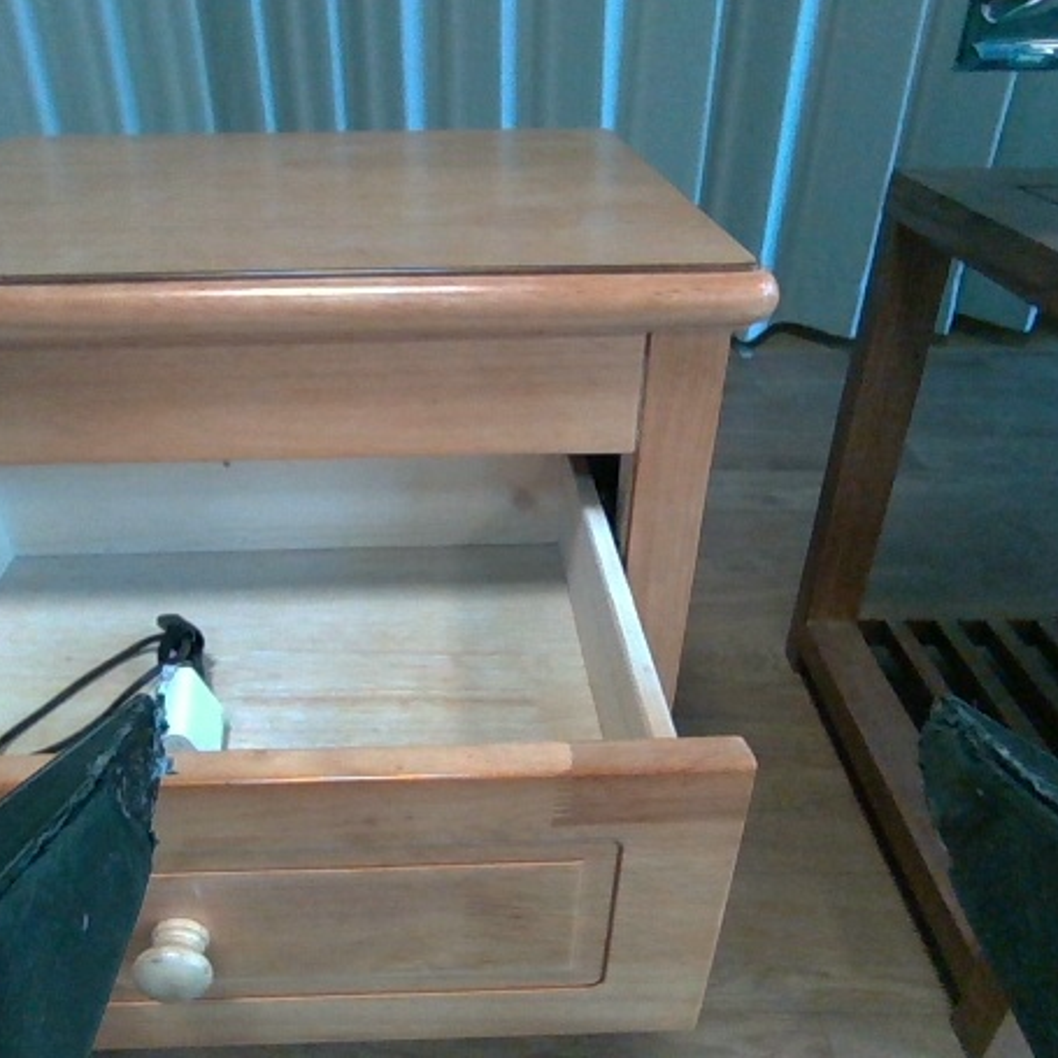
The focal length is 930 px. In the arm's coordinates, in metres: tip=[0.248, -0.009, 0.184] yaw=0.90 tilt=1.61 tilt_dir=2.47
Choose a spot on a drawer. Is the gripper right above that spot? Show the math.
Drawer: at (454, 826)
Where the gripper would land: below the image
Gap right in the image ≈ -0.010 m
Gap up in the image ≈ 0.132 m
Image right, in the arm's axes = (cos(yaw), sin(yaw)) = (cos(0.90), sin(0.90)) = (0.622, 0.783)
Image up, in the arm's axes = (-sin(yaw), cos(yaw)) = (-0.783, 0.622)
Move = gap right × image right + gap up × image up = -0.010 × (0.622, 0.783) + 0.132 × (-0.783, 0.622) = (-0.110, 0.074) m
Target = tip + move = (0.248, -0.009) + (-0.110, 0.074) = (0.138, 0.065) m
Length of the move = √((-0.110)² + 0.074²) = 0.133 m
Lined up (within 0.02 m)? 0.133 ≥ 0.02, so no
